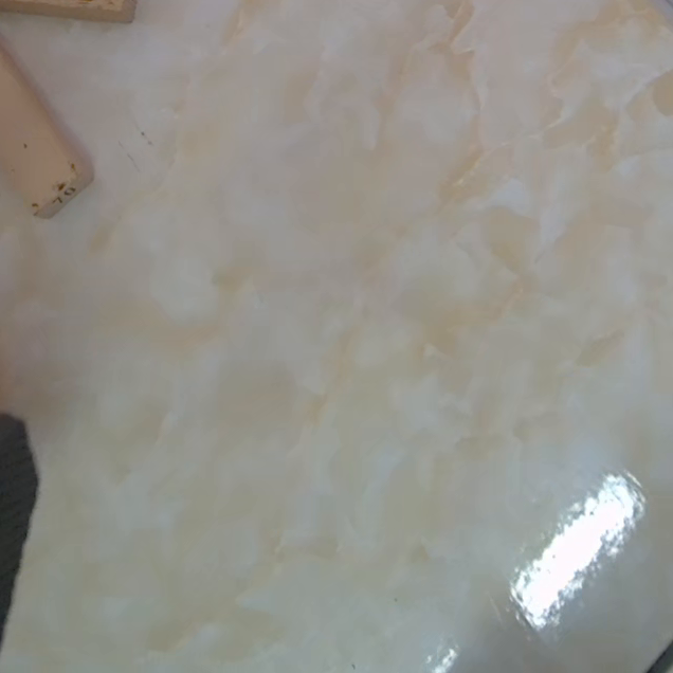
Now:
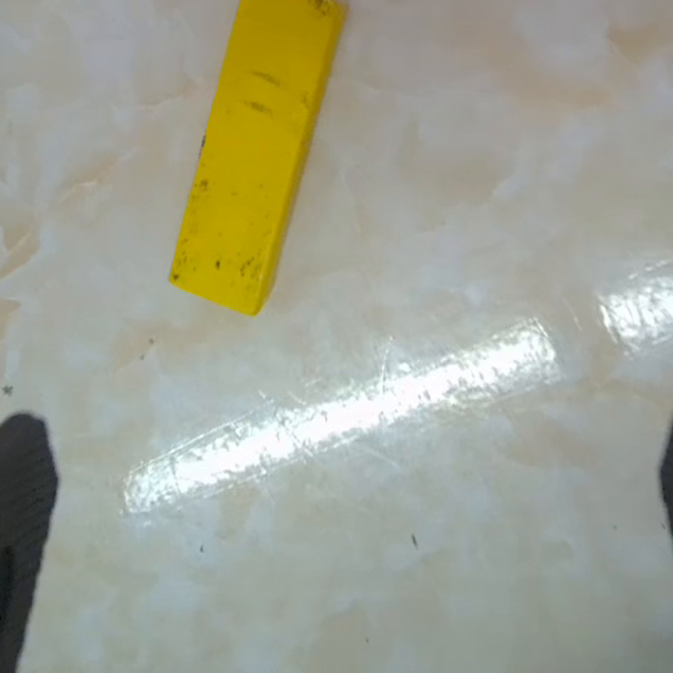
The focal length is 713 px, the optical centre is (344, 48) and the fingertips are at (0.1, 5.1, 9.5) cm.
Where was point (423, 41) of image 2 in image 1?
[87, 331]
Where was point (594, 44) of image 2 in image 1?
[205, 291]
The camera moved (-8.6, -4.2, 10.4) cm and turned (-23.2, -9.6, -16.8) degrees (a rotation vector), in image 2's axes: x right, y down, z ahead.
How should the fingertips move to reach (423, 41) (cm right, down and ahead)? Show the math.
Match in image 1: (87, 331)
Lens distortion: small
Corrected for the turn = (87, 331) rotated by (23.2, 9.6, 16.8) degrees = (202, -34)
Disparity in x = 202 - 423 = -221 px
Pixels from centre = 202 - 344 = -142 px
Depth = (focal length * move right - pixels from centre * move ahead) / disparity = (713 * (-8.6) - (-142) * 10.4) / (-221) = (-6131.8 - (-1476.8)) / (-221) = -4655 / (-221) = 21.1 cm
Right of the camera = (x - centre x) * depth / focal length = (423 - 344) * 21.1 / 713 = 2.3 cm
Down from the camera = (y - centre y) * depth / focal length = (41 - 48) * 21.1 / 713 = -0.2 cm
Offset = (right, down, depth) - fingertips = (2.3, -0.2, 21.1) - (0.1, 5.1, 9.5) = (2.2, -5.3, 11.6) cm
Between the fingers? no
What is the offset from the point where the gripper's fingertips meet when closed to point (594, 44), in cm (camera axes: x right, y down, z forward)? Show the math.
Match in image 1: (205, 291)
Lens distortion: small
Corrected for the turn = (205, 291) rotated by (23.2, 9.6, 16.8) degrees = (310, -35)
Disparity in x = 310 - 594 = -284 px
Pixels from centre = 310 - 344 = -34 px
Depth = (focal length * move right - pixels from centre * move ahead) / disparity = (713 * (-8.6) - (-34) * 10.4) / (-284) = (-6131.8 - (-353.6)) / (-284) = -5778.2 / (-284) = 20.3 cm
Right of the camera = (x - centre x) * depth / focal length = (594 - 344) * 20.3 / 713 = 7.1 cm
Down from the camera = (y - centre y) * depth / focal length = (44 - 48) * 20.3 / 713 = -0.1 cm
Offset = (right, down, depth) - fingertips = (7.1, -0.1, 20.3) - (0.1, 5.1, 9.5) = (7.0, -5.2, 10.8) cm
Between the fingers? no
